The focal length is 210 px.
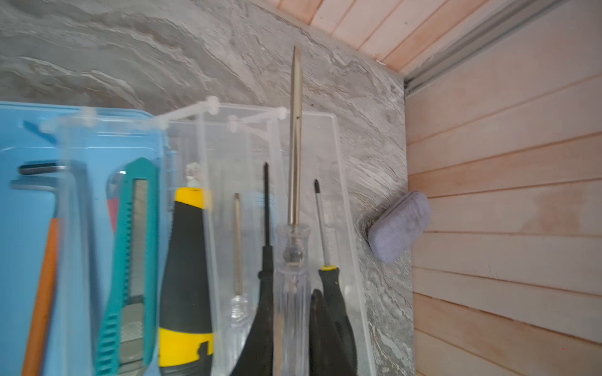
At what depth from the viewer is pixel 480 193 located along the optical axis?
374mm

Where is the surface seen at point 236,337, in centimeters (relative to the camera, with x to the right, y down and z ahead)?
(-3.5, 10.1, 14.9)

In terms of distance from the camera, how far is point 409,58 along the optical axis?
462 mm

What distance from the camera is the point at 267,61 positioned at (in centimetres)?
33.2

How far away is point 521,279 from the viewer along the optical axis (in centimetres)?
31.5

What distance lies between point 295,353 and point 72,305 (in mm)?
242

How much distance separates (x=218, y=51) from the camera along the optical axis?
30.2 centimetres

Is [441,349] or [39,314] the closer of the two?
[39,314]

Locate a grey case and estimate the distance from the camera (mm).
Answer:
(399, 224), 346 mm

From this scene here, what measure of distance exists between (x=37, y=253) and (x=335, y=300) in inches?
10.79

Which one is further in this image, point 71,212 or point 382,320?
point 382,320

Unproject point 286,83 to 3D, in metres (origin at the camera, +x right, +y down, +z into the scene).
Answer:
(0.000, -0.153, 0.341)

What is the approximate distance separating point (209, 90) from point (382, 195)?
332mm

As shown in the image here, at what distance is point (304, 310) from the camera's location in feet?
0.28

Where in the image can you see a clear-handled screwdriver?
(295,136)

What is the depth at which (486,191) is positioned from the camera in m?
0.37

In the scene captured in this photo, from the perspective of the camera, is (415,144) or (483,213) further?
(415,144)

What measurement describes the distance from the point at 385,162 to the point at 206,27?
36.6 cm

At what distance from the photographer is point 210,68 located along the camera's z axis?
0.961ft
